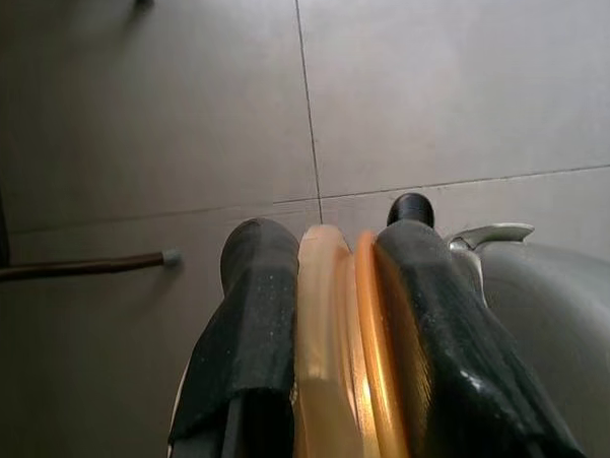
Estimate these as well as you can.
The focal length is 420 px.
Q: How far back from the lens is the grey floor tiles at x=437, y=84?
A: 24.4 in
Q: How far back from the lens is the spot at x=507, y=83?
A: 24.1 in
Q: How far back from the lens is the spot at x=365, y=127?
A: 25.1 in
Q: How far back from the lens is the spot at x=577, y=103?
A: 24.0 in
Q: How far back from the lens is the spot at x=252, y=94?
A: 25.3 in
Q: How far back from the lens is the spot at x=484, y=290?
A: 8.4 in
